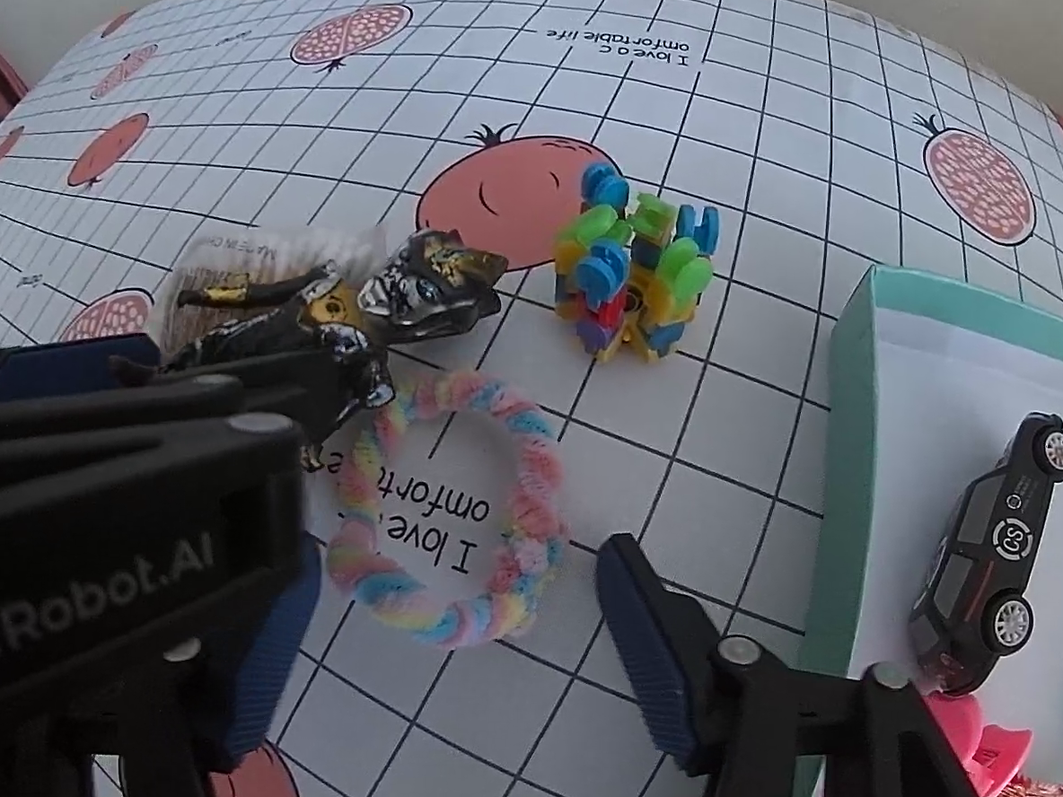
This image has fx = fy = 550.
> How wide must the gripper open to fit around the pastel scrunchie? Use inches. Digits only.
2
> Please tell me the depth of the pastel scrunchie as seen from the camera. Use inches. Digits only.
5
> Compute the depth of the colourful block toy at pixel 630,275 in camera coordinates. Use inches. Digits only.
5
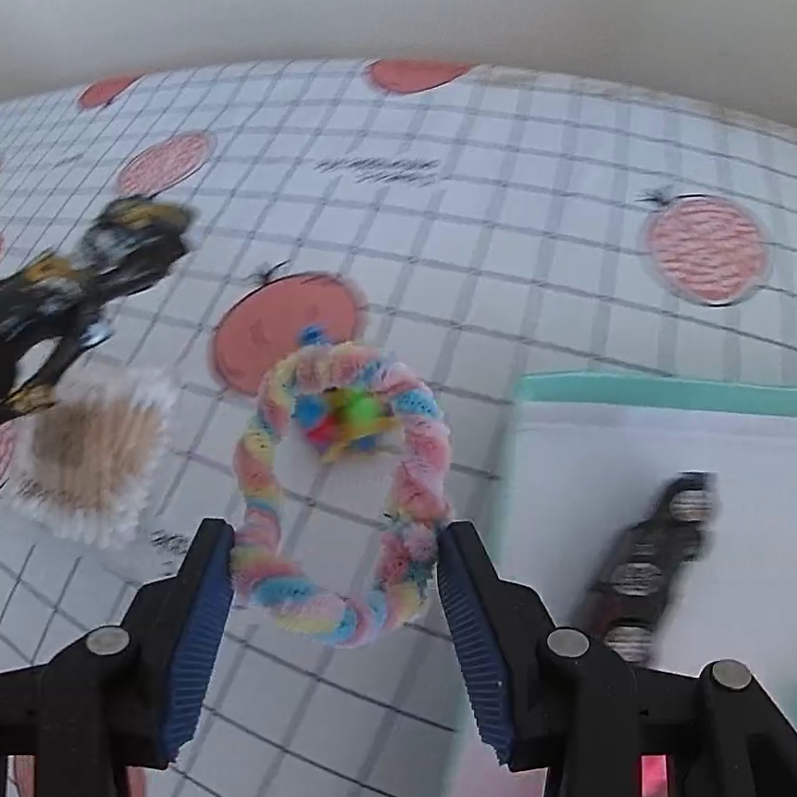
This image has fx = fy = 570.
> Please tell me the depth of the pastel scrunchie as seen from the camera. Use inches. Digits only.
4
